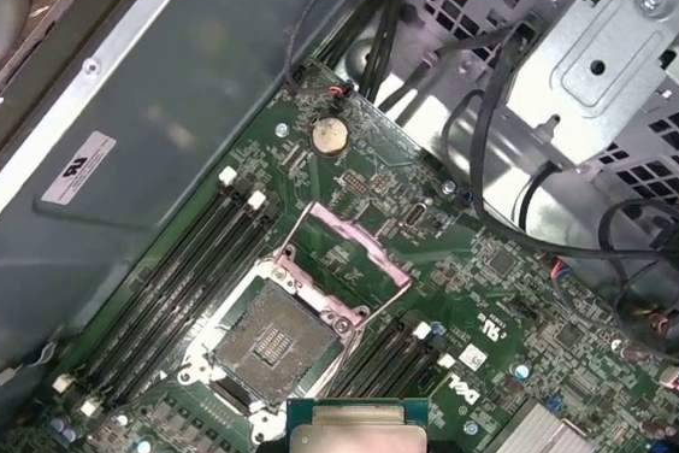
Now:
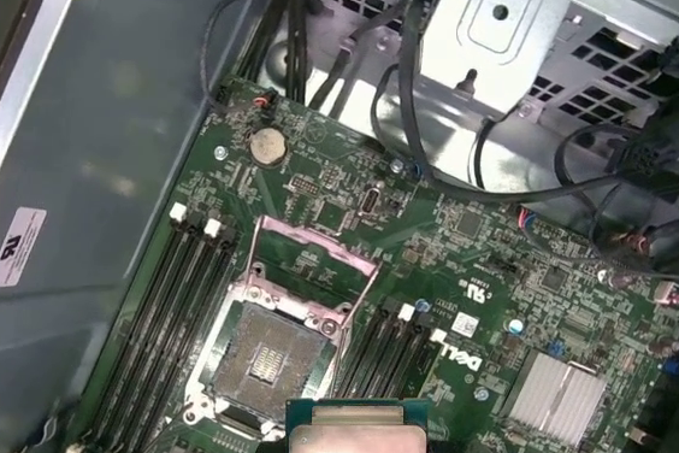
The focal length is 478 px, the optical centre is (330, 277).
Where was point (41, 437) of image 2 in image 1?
[37, 359]
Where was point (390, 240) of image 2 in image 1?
[422, 257]
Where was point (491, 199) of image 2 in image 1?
[529, 243]
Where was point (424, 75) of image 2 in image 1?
[509, 108]
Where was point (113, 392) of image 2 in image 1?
[116, 333]
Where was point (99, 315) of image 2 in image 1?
[123, 255]
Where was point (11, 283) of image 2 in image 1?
[63, 202]
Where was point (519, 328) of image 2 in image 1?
[524, 374]
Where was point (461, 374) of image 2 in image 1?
[457, 404]
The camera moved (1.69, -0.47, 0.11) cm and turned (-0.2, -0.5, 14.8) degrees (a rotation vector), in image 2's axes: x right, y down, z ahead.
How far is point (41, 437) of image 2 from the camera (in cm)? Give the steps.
Same point in image 1: (37, 359)
Lens distortion: small
Without the rotation = (37, 359) rotated by (0.2, 0.5, -14.8) degrees = (73, 428)
Disparity in x = 73 − 41 = 32 px
Pixels from centre = 73 − 330 = -257 px
Depth = (focal length × move right − pixels from centre × move ahead) ÷ disparity = (478 × 1.69 − (-257) × 0.11) ÷ 32 = (807.82 − (-28.27)) ÷ 32 = 836.09 ÷ 32 = 26.1 cm
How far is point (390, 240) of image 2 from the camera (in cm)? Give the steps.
Same point in image 1: (422, 257)
Lens distortion: small
Without the rotation = (422, 257) rotated by (0.2, 0.5, -14.8) degrees = (418, 232)
Disparity in x = 418 − 390 = 28 px
Pixels from centre = 418 − 330 = 88 px
Depth = (focal length × move right − pixels from centre × move ahead) ÷ disparity = (478 × 1.69 − 88 × 0.11) ÷ 28 = (807.82 − 9.68) ÷ 28 = 798.14 ÷ 28 = 28.5 cm
